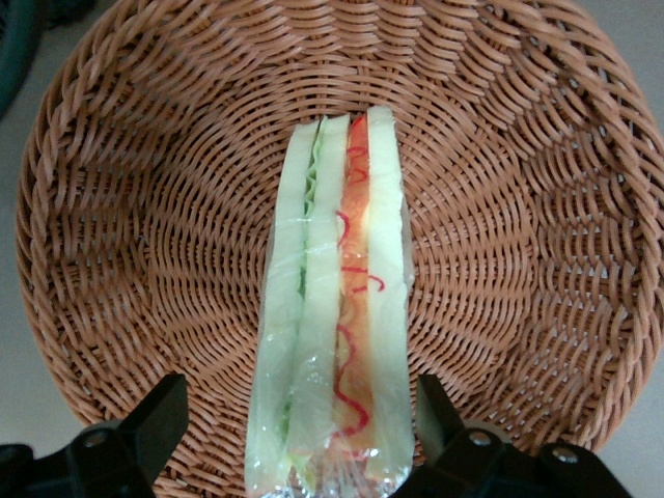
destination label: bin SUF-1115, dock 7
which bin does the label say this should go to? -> SUF-1115
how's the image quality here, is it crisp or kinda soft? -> it's a bit soft and grainy, but everything is still easy to make out.
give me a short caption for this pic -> wrapped sandwich in a round basket
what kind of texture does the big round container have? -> a woven wicker texture
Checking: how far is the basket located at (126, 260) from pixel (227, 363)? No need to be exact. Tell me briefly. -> Approximately 0.08m.
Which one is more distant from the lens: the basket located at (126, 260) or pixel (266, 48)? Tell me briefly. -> The basket located at (126, 260) is further away.
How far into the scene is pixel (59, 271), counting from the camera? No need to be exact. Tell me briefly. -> 0.20m or so.
